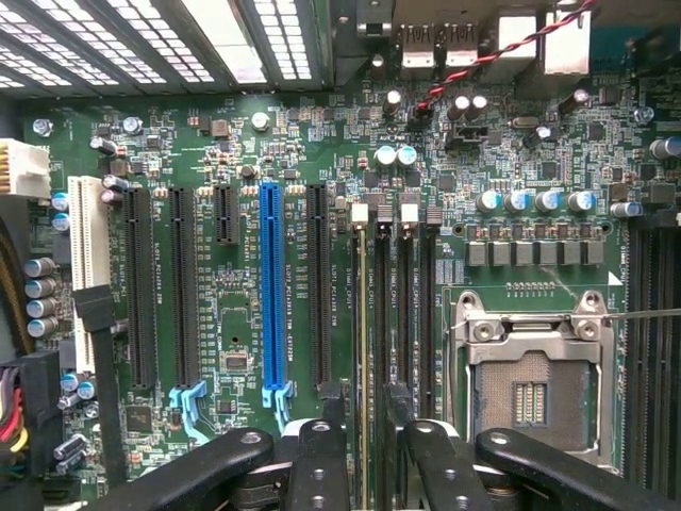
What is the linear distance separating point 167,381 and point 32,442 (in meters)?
0.058

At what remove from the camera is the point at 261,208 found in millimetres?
182

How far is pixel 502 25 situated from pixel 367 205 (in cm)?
8.5

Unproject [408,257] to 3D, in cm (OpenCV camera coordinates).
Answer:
(3.1, -0.2, 18.7)

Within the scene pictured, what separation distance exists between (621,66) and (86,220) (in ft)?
0.798

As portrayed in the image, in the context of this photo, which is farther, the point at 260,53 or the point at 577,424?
the point at 577,424

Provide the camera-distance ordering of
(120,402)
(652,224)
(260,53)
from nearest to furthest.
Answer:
(260,53) → (652,224) → (120,402)

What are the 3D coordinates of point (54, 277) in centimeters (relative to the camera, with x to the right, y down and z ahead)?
(-13.3, 0.8, 19.4)

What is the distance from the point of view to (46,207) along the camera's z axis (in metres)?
0.192

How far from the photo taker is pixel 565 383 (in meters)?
0.188

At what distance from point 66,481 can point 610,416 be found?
0.837ft

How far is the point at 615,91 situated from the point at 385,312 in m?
0.141

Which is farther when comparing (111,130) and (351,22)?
(111,130)

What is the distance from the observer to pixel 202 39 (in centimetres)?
14.0

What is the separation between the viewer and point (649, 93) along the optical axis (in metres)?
0.184

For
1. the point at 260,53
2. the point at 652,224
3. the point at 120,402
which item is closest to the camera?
the point at 260,53

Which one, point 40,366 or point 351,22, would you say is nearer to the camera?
point 351,22

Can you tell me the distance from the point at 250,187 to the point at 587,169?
0.151 m

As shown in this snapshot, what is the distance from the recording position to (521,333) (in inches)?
7.28

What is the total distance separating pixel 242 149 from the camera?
0.189 metres

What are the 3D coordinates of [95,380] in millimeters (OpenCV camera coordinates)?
(-106, 52, 180)

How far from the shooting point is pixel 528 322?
185 mm

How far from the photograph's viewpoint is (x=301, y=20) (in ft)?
0.420
